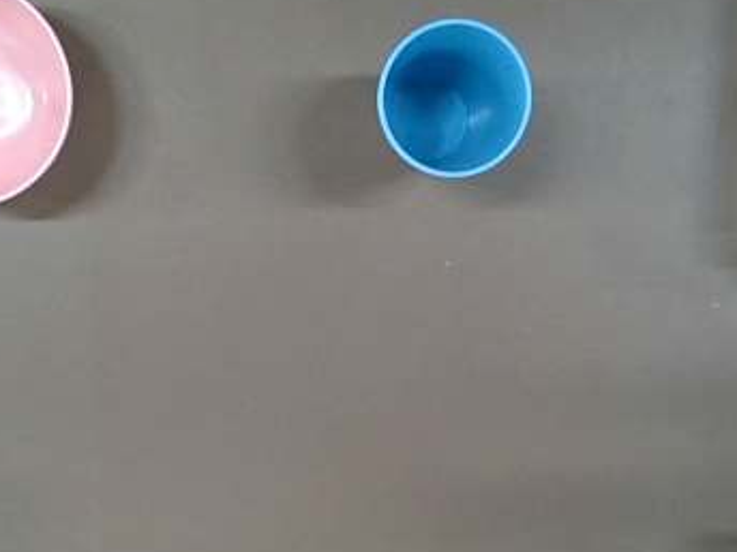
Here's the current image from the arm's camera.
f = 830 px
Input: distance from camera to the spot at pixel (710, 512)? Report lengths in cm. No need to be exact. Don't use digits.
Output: Sixty centimetres
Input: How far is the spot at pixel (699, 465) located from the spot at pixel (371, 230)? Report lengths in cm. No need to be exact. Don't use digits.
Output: Twenty-nine centimetres
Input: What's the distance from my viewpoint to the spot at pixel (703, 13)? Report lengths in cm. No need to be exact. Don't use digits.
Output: Fifty-seven centimetres
